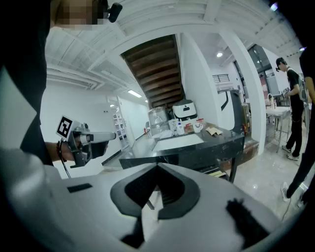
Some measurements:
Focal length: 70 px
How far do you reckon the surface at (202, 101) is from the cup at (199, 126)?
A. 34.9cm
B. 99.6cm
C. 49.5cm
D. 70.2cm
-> B
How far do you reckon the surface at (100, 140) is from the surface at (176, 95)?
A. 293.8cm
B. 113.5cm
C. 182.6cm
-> A
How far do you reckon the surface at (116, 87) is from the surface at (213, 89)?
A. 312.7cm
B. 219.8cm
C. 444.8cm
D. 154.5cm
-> A
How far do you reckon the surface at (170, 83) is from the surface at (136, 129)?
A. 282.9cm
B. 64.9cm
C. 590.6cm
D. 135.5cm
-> A
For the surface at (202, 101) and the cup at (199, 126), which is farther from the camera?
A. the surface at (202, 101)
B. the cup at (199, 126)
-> A
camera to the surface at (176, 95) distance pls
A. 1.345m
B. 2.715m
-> B
